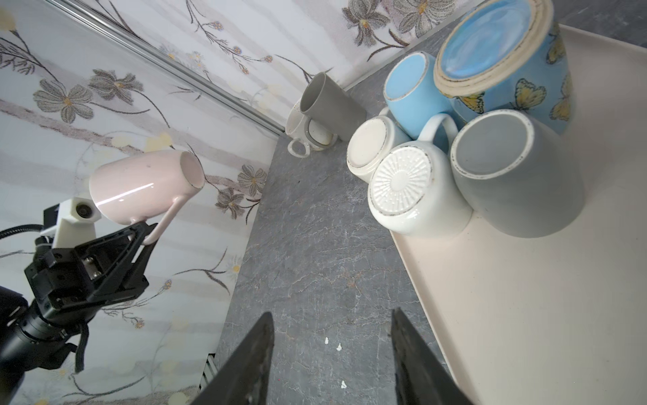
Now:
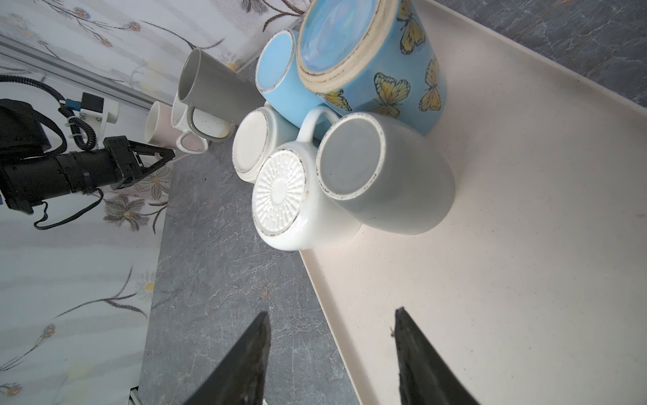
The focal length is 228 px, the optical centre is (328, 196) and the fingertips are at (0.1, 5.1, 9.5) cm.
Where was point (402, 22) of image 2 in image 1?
[552, 37]
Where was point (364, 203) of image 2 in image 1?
[500, 186]
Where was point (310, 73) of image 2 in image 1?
[452, 80]
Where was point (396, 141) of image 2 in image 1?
[543, 131]
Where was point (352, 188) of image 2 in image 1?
[493, 170]
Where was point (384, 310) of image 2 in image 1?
[491, 308]
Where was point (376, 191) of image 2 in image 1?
[517, 174]
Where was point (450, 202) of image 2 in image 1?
[579, 208]
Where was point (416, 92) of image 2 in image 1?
[550, 100]
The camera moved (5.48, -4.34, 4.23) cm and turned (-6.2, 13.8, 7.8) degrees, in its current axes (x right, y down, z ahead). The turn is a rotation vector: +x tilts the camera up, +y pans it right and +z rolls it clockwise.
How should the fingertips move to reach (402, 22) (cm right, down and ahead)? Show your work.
Match in image 1: (552, 37)
Lens distortion: small
Corrected for the turn = (552, 37) rotated by (6.2, -13.8, -7.8) degrees = (455, 6)
Shift in x = 455 − 402 = 53 px
Pixels from centre = 455 − 328 = 127 px
Depth = (focal length × move right − pixels from centre × move ahead) ÷ shift = (228 × 5.48 − 127 × 4.23) ÷ 53 = (1249.44 − 537.21) ÷ 53 = 712.23 ÷ 53 = 13.4 cm
Right of the camera ≈ 4.4 cm
Down from the camera ≈ -9.5 cm
Offset = (right, down, depth) − fingertips = (4.4, -9.5, 13.4) − (0.1, 5.1, 9.5) = (4.3, -14.6, 3.9) cm
Would the fingertips close on that exact spot? no
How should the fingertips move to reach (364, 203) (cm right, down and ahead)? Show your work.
Match in image 1: (500, 186)
Lens distortion: small
Corrected for the turn = (500, 186) rotated by (6.2, -13.8, -7.8) degrees = (424, 147)
Shift in x = 424 − 364 = 60 px
Pixels from centre = 424 − 328 = 96 px
Depth = (focal length × move right − pixels from centre × move ahead) ÷ shift = (228 × 5.48 − 96 × 4.23) ÷ 60 = (1249.44 − 406.08) ÷ 60 = 843.36 ÷ 60 = 14.1 cm
Right of the camera = (x − centre x) × depth ÷ focal length = (364 − 328) × 14.1 ÷ 228 = 2.2 cm
Down from the camera = (y − centre y) × depth ÷ focal length = (203 − 196) × 14.1 ÷ 228 = 0.4 cm
Offset = (right, down, depth) − fingertips = (2.2, 0.4, 14.1) − (0.1, 5.1, 9.5) = (2.1, -4.7, 4.6) cm
Would the fingertips close on that exact spot? no
